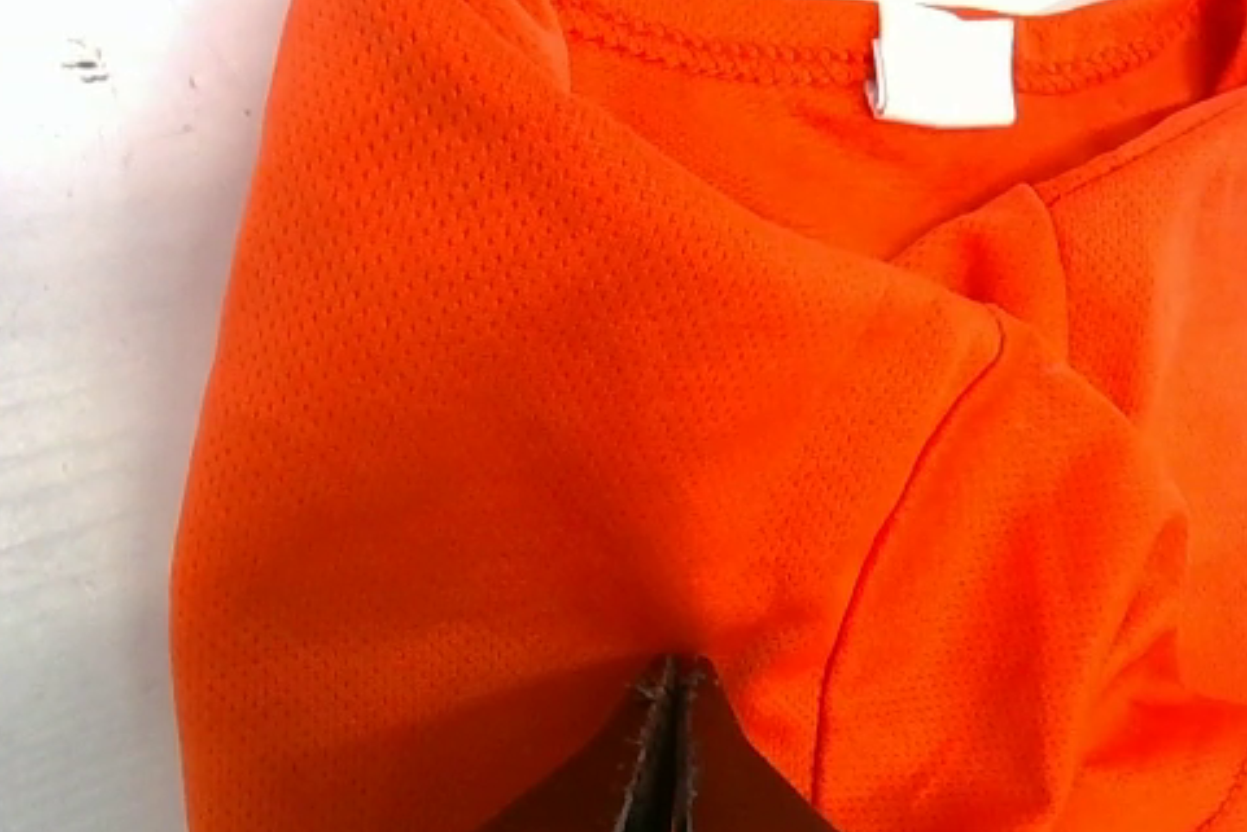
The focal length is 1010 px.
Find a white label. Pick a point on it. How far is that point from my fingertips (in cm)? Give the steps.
Where the fingertips would meet: pixel (668, 725), depth ≈ 14.8 cm
White label: pixel (942, 63), depth ≈ 14.9 cm
Forward = object depth − fingertip depth = 14.9 − 14.8 = 0.1 cm
Right of the fingertips ≈ 4.0 cm
Down from the fingertips ≈ -9.8 cm
Distance = √(forward² + right² + down²) = √(0.1² + 4.0² + (-9.8)²) = 10.6 cm
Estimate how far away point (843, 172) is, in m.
0.148
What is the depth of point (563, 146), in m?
0.117
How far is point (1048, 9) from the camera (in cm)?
16.4
